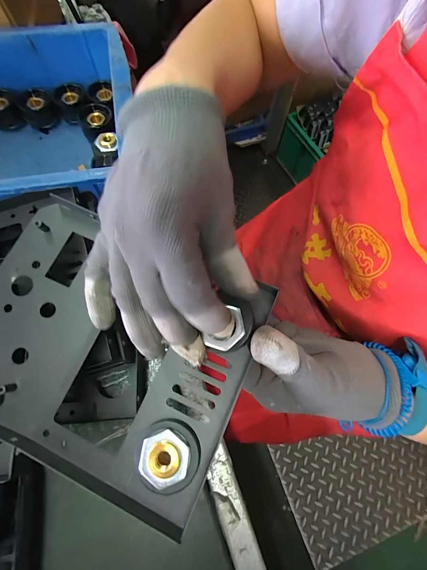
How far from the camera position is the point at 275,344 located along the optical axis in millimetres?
160

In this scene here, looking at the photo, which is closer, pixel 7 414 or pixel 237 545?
pixel 7 414

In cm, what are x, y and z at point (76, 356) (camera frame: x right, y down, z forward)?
(-9.4, 4.9, 18.7)

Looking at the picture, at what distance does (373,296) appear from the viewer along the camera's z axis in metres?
0.235

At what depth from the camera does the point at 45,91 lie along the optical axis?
33.0 centimetres

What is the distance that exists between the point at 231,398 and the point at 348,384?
0.257 ft

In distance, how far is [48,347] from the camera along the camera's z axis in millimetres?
188

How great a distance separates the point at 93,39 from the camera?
291 millimetres

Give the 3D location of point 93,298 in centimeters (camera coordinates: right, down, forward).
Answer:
(-7.6, 0.9, 17.3)

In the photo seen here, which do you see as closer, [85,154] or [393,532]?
[85,154]

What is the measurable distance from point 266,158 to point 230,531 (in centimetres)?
136.0

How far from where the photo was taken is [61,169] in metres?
0.319

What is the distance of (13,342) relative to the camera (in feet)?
0.612

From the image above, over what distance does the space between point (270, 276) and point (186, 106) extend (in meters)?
0.251

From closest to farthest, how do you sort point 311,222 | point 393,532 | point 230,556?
point 230,556
point 311,222
point 393,532

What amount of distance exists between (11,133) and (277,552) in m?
1.359

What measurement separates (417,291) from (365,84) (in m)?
0.161

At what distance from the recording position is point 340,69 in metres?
0.238

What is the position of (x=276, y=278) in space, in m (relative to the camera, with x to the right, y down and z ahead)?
(0.082, -0.009, 0.358)

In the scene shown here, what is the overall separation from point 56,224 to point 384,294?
0.267 meters

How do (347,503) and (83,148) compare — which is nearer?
(83,148)

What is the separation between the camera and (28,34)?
0.919 feet

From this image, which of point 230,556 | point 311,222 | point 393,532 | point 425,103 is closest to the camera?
point 425,103
